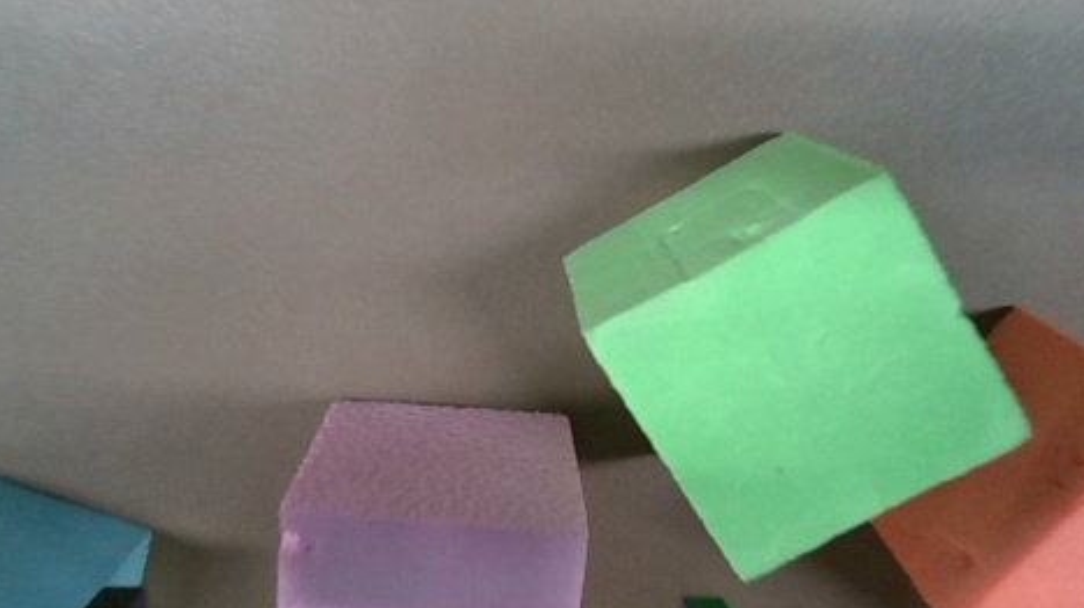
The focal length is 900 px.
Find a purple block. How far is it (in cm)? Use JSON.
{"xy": [435, 523], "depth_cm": 17.2}
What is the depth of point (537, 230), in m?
0.216
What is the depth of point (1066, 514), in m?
0.169
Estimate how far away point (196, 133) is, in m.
0.213
